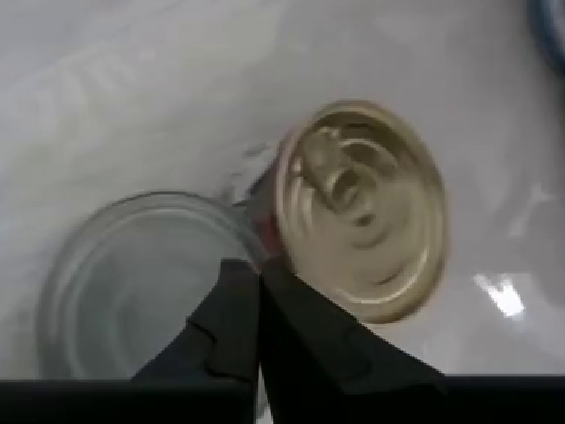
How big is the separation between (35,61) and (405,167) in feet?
0.502

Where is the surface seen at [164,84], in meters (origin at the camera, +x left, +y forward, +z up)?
(0.050, 0.199, 0.054)

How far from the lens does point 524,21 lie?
37.7 centimetres

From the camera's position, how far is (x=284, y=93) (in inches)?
9.29

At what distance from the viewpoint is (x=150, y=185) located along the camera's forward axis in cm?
18.9

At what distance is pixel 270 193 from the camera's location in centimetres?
17.6

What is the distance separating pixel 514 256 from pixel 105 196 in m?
0.253

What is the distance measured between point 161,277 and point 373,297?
8.0 cm

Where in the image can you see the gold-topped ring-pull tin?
(359, 209)

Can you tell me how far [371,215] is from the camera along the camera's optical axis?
0.200m

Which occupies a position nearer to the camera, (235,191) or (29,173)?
(29,173)

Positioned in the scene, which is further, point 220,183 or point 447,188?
point 447,188

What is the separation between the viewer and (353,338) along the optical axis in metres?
0.071

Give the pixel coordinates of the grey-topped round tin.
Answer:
[135,286]

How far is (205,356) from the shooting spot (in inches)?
2.50

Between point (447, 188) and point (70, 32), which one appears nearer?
point (70, 32)

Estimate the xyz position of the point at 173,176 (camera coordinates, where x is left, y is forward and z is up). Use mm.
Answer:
(45, 195, 14)

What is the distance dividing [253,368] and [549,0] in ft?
1.293

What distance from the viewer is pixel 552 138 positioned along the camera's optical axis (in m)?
0.371
